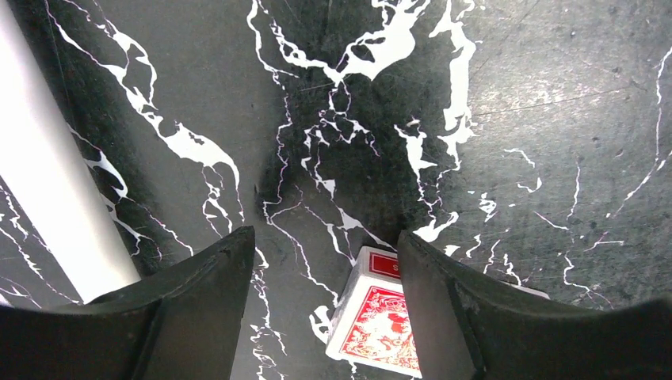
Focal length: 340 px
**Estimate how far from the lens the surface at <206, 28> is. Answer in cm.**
11.0

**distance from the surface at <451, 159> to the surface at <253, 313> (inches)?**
5.4

